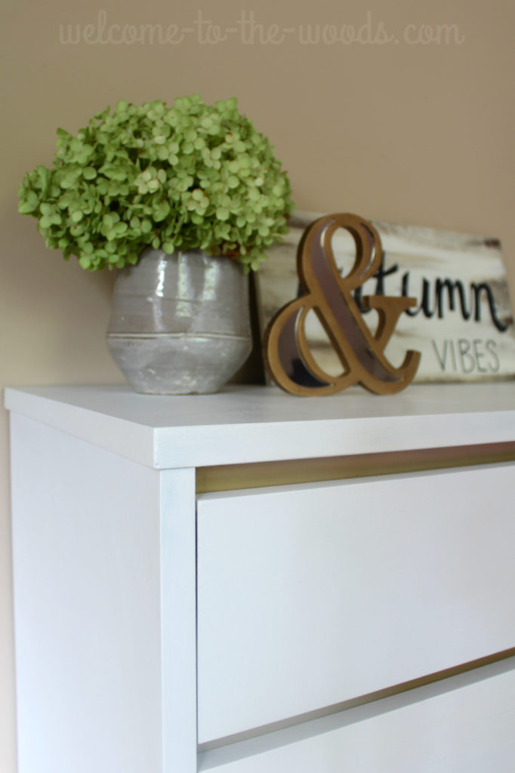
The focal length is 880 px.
The real width of the gray glazed pot at pixel x=180, y=321 is roughly 155 mm.
Taking its longest dimension, the green hydrangea bouquet at pixel x=160, y=185 measures about 265 mm.
